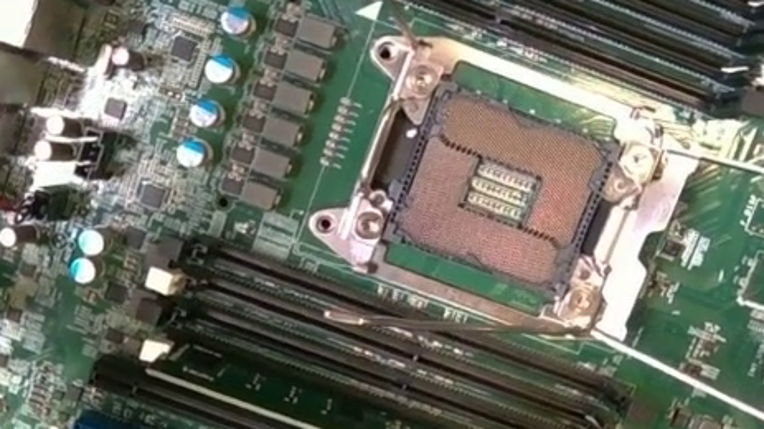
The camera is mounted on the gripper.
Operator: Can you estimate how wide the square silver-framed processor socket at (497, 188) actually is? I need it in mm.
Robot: 86 mm.
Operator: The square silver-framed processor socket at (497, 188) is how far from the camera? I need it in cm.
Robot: 20.2 cm.
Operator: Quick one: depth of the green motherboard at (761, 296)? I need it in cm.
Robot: 20.5 cm.
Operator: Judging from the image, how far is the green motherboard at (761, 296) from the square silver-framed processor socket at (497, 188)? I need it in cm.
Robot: 9.2 cm.
